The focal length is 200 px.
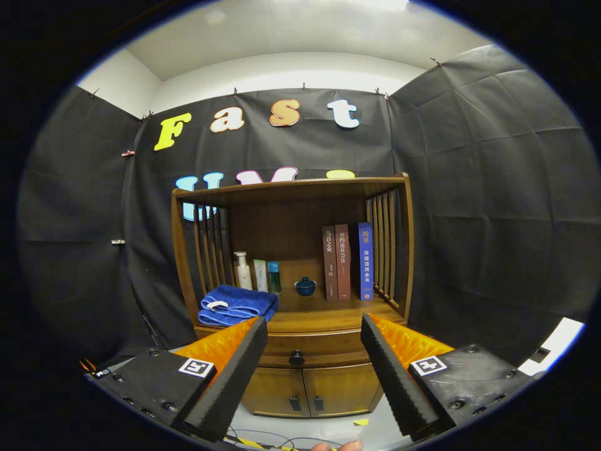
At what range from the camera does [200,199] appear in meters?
0.51

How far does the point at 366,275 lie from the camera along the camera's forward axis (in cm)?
58.3

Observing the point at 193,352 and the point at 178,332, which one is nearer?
the point at 193,352

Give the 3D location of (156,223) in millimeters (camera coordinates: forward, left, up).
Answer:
(1108, 954, 29)

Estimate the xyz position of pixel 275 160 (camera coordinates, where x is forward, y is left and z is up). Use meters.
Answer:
(1.273, 0.170, 0.490)

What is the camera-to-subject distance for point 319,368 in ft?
1.29

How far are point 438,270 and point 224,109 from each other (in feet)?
6.31

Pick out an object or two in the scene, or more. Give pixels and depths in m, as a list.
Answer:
- dark round knob [297, 358]: 0.380 m
- small dark blue cup [305, 286]: 0.654 m
- folded blue towel [236, 305]: 0.478 m
- countertop [323, 316]: 0.494 m

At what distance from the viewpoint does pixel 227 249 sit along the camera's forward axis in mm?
753

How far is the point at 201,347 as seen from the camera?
3.38 inches

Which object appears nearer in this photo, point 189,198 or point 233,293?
point 189,198

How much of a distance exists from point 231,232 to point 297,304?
40.8cm

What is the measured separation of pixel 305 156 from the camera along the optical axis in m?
1.29

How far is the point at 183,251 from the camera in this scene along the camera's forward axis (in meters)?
0.45

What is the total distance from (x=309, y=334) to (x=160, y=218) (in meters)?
1.23

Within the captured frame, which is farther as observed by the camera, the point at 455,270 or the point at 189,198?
the point at 455,270

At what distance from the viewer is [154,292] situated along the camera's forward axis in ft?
3.51

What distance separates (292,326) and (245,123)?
1475mm
